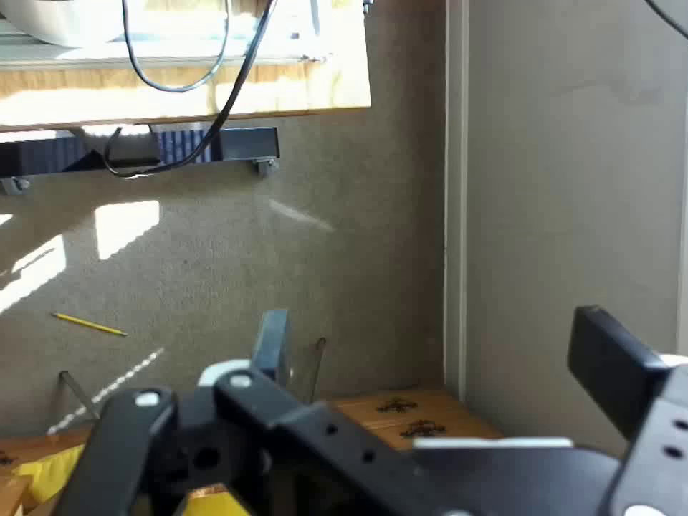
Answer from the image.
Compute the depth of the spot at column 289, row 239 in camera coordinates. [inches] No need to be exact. 53 inches or so.
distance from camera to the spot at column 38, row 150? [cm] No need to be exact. Close to 106 centimetres.
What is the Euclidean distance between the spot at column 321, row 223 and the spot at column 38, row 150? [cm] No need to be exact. Roughly 65 centimetres in a straight line.
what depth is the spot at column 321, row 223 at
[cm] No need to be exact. It's 137 centimetres away.
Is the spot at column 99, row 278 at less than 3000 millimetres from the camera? yes
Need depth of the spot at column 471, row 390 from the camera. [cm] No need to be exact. The spot at column 471, row 390 sits about 132 centimetres away.
